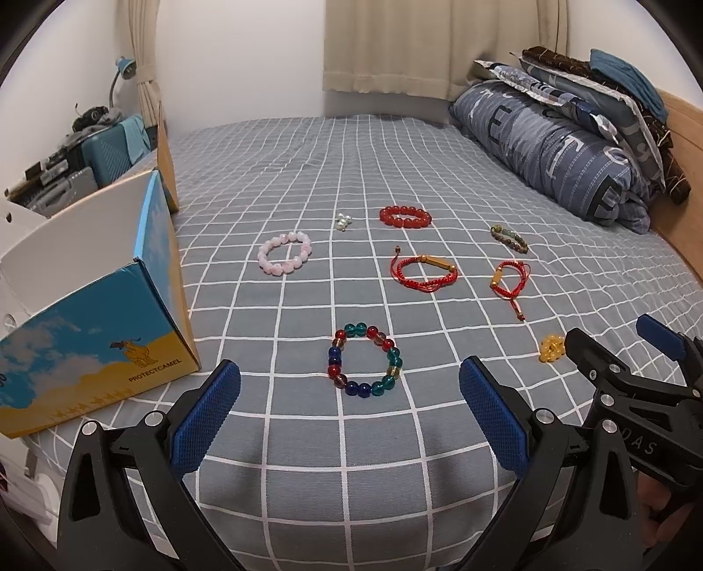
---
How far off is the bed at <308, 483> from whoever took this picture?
Roughly 12.8 cm.
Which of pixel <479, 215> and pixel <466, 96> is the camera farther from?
Pixel <466, 96>.
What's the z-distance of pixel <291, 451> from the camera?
Roughly 14.4 cm.
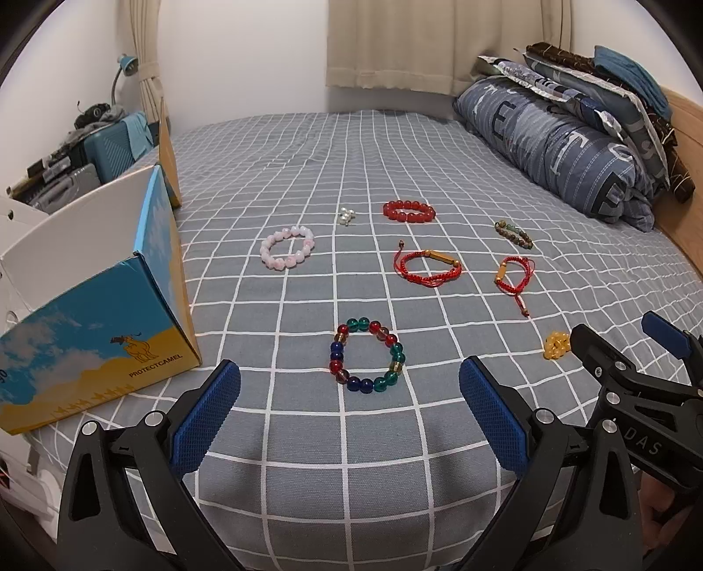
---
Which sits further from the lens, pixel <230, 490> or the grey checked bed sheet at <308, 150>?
The grey checked bed sheet at <308, 150>.
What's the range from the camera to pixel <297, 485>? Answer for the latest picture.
Roughly 12.5 cm.
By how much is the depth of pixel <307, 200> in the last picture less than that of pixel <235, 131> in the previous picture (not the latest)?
51.0 cm.
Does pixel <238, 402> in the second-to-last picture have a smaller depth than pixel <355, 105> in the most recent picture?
Yes.
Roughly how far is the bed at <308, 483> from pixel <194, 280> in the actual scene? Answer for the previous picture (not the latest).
Roughly 24.7 cm.
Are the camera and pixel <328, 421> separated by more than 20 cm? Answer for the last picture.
No.
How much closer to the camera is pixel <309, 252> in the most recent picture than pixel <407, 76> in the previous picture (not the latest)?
52.0 cm.
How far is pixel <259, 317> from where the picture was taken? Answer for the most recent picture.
Roughly 23.1 cm.
